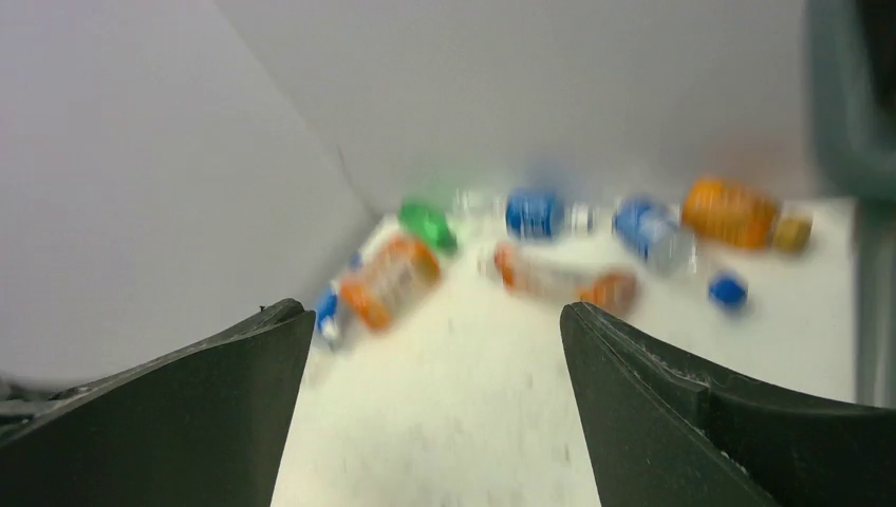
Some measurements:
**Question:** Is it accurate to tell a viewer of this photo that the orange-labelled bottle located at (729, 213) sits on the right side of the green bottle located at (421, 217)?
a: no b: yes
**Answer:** b

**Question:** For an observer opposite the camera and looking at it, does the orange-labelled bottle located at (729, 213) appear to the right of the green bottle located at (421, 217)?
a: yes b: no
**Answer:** b

